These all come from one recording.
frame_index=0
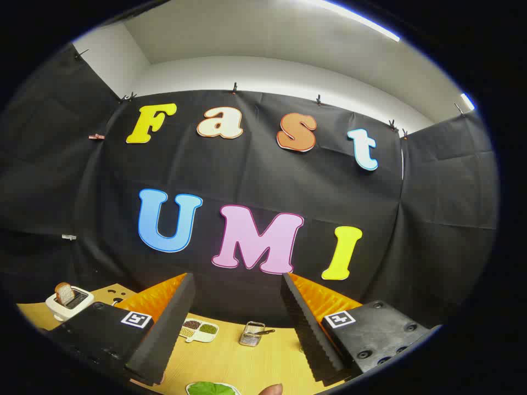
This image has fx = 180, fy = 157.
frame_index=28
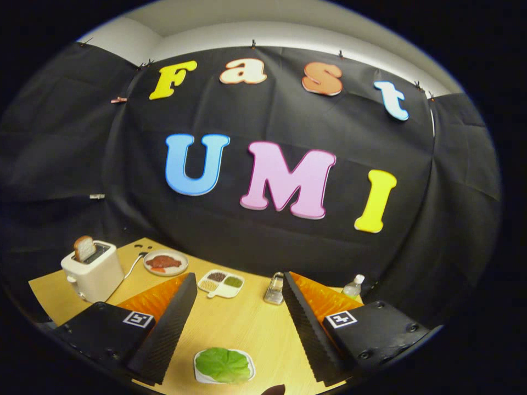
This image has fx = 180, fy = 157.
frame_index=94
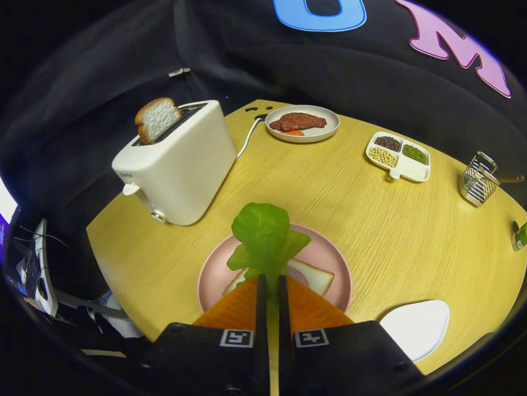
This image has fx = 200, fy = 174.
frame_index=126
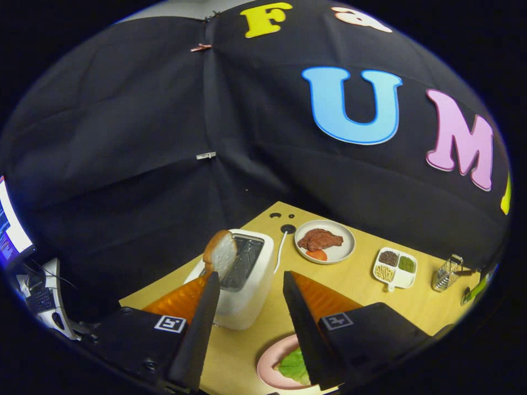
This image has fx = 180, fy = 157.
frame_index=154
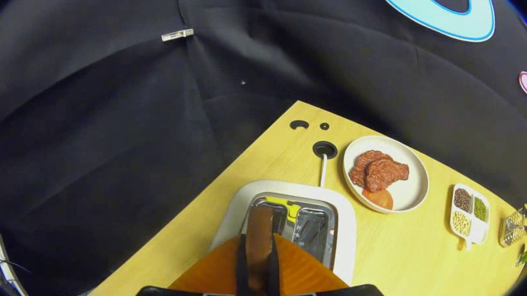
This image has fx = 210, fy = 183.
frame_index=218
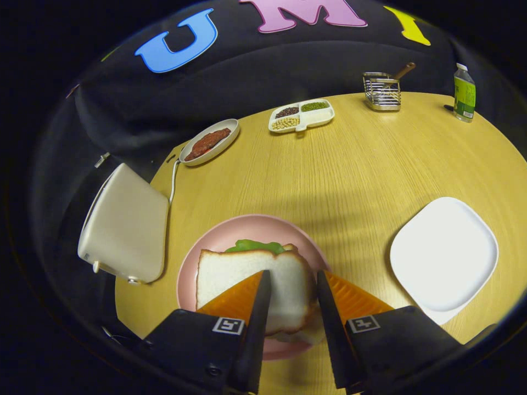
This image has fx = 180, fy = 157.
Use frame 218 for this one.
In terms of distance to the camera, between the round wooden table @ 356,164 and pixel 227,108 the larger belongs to pixel 227,108.
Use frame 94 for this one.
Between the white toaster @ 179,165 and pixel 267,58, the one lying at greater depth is pixel 267,58.
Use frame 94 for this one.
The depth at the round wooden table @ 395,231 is 10 inches.
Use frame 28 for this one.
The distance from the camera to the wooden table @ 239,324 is 16 inches.
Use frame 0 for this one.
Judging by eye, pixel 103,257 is 26 inches from the camera.
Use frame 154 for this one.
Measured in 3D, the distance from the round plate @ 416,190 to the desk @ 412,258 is 7 inches.
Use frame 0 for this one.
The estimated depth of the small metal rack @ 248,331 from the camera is 19 inches.
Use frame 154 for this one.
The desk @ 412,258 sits 10 inches from the camera.
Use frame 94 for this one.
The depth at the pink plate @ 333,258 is 9 inches.
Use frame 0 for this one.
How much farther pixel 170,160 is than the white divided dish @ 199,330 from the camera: 11 inches.
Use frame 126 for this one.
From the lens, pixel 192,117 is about 29 inches away.
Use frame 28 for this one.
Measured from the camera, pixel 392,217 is 26 inches away.
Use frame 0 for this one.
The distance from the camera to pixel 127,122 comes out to 32 inches.
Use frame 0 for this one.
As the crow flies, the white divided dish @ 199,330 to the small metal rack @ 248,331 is 8 inches.
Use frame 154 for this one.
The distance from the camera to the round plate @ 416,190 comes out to 14 inches.
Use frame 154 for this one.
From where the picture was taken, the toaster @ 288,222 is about 7 inches away.
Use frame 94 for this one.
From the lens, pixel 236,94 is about 31 inches away.
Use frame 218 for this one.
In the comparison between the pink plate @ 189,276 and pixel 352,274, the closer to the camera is pixel 352,274.
